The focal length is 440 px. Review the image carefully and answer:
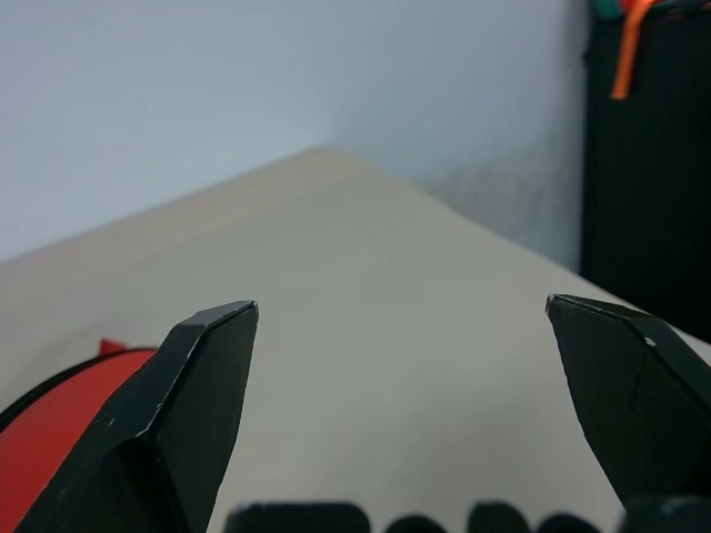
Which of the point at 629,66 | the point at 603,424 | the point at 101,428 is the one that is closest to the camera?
the point at 101,428

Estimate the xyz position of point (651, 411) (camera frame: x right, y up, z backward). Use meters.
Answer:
(0.048, -0.023, -0.068)

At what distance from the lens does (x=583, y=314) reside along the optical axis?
8.9 cm

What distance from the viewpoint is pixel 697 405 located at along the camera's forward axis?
6.1 centimetres

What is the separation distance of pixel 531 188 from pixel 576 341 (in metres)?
0.927

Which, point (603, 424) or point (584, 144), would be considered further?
point (584, 144)

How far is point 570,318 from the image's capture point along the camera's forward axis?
0.094 meters

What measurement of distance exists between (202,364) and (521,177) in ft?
3.097

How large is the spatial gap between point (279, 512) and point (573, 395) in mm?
69

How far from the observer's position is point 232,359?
8.6cm

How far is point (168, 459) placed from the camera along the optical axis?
0.060 m

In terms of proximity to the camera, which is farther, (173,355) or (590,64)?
(590,64)

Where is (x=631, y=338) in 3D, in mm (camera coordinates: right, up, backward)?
(48, -12, -74)

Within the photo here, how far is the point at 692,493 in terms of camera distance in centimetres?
6.6

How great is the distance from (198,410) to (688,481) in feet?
0.244

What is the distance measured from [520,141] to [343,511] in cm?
93.0

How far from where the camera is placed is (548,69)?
0.829 metres

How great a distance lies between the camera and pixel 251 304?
0.103 meters

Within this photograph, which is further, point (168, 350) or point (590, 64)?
point (590, 64)

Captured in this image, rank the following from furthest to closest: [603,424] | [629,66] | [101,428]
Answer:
[629,66], [603,424], [101,428]

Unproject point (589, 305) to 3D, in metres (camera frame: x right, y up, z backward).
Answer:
(0.048, -0.008, -0.088)

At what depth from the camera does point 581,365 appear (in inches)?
3.52
